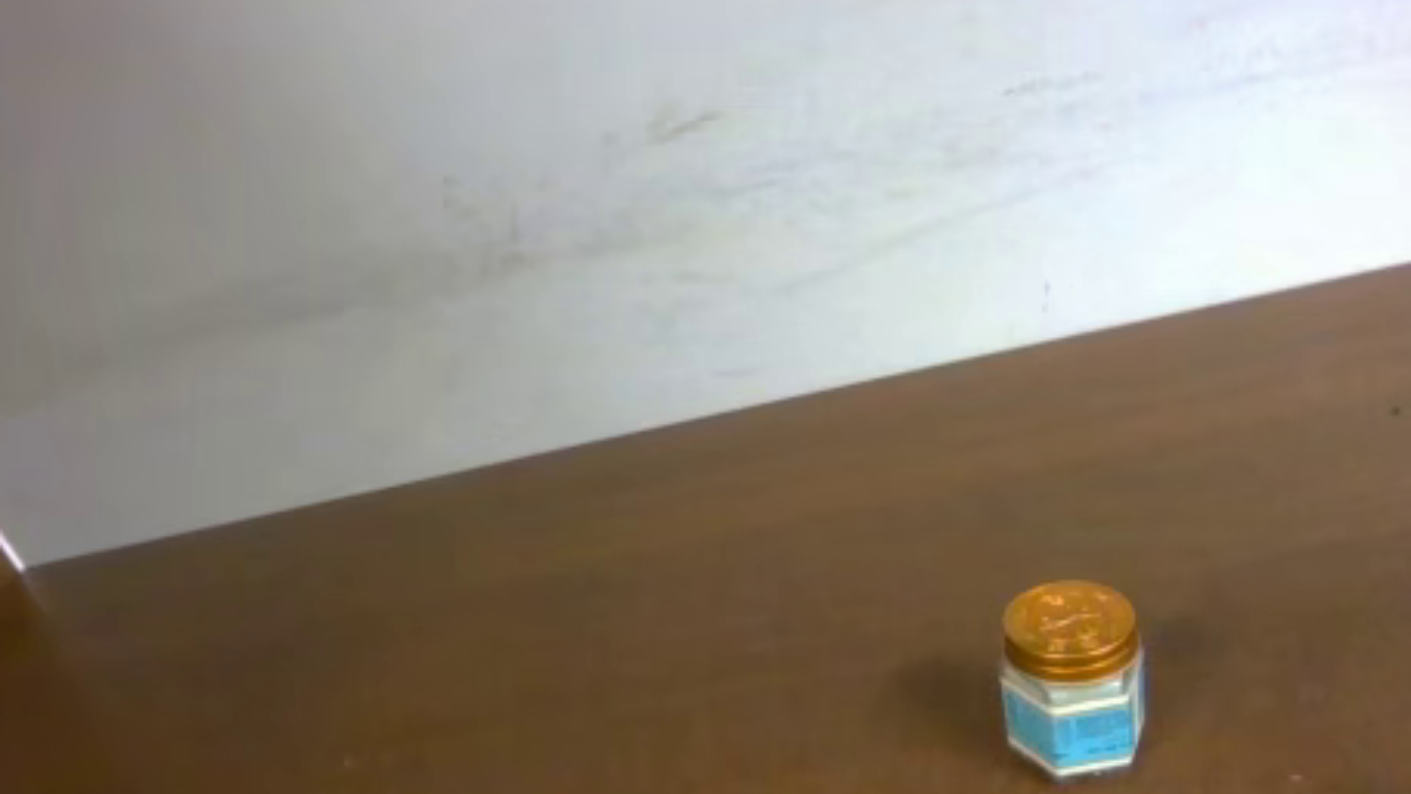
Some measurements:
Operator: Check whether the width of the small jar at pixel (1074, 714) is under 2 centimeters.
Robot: No.
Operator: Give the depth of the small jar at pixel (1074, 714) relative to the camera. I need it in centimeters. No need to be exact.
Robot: 30
